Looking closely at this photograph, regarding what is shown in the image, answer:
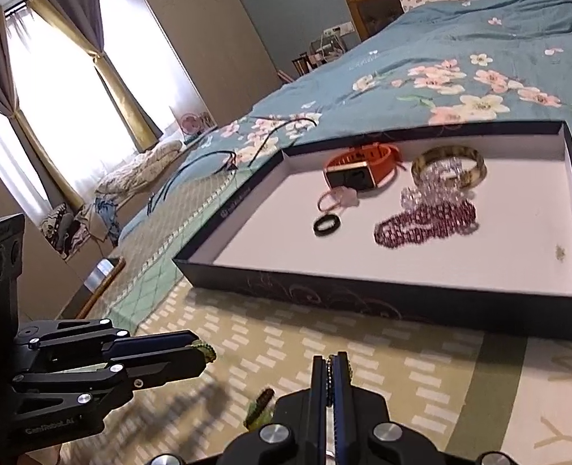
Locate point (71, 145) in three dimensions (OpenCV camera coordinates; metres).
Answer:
(-1.562, -0.675, 2.121)

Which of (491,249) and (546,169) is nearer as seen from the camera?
(491,249)

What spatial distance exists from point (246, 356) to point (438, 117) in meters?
0.465

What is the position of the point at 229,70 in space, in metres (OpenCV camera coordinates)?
(-0.481, -1.323, 2.589)

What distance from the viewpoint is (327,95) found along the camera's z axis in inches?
42.89

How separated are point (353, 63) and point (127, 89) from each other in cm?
183.9

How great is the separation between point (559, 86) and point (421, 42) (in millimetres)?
586

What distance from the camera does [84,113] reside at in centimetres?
216.9

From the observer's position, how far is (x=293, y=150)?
392 mm

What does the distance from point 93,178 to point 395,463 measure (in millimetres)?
2698

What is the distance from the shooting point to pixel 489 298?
129mm

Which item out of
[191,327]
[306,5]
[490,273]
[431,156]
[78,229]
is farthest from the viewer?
[306,5]

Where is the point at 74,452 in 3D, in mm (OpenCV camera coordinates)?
(-182, 169, 204)

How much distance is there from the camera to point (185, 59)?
7.584 feet

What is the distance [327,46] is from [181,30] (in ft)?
3.648

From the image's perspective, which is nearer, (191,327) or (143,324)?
(191,327)

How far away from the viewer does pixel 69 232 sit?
6.233 feet

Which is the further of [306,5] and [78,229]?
[306,5]

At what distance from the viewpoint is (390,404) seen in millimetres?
140

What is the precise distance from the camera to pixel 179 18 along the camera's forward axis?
221.1 cm

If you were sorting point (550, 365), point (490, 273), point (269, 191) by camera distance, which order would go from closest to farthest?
point (550, 365), point (490, 273), point (269, 191)

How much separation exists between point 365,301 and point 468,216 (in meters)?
0.094

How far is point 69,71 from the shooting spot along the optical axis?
6.630 feet
